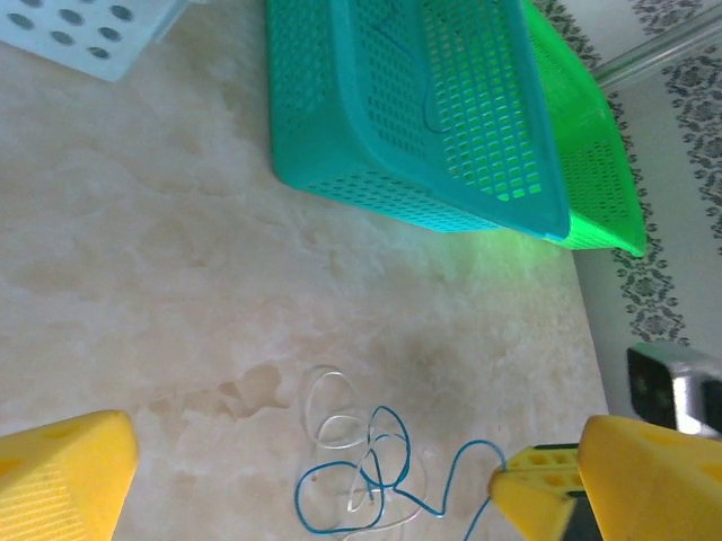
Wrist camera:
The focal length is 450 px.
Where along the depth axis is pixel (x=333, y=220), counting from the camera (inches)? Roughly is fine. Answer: 13in
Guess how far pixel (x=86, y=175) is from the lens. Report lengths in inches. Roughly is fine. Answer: 8in
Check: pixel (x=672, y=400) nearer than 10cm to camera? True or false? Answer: false
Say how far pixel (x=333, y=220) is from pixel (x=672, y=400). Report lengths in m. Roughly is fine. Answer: 0.23m
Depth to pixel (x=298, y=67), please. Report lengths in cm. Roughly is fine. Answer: 26cm
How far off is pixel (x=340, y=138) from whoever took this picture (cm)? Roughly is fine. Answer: 23cm
